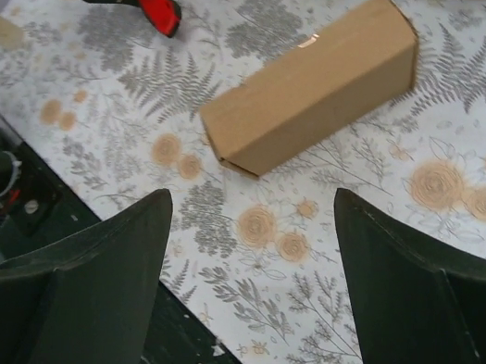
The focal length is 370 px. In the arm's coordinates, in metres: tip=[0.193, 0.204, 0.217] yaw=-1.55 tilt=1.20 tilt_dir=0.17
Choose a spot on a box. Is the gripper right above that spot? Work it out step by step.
Box: at (357, 64)
Where the gripper would land: (333, 232)
Error right in the picture ≈ 0.039 m
Error up in the picture ≈ 0.117 m
Picture right, in the arm's axes = (cos(yaw), sin(yaw)) = (cos(-1.55), sin(-1.55)) = (0.021, -1.000)
Picture up, in the arm's axes = (-sin(yaw), cos(yaw)) = (1.000, 0.021)
Move = error right · picture right + error up · picture up = 0.039 · (0.021, -1.000) + 0.117 · (1.000, 0.021) = (0.118, -0.037) m
Target = tip + move = (0.193, 0.204) + (0.118, -0.037) = (0.311, 0.167) m
Length of the move = √(0.118² + (-0.037)²) = 0.124 m
Lined up (within 0.02 m)? 0.124 ≥ 0.02, so no
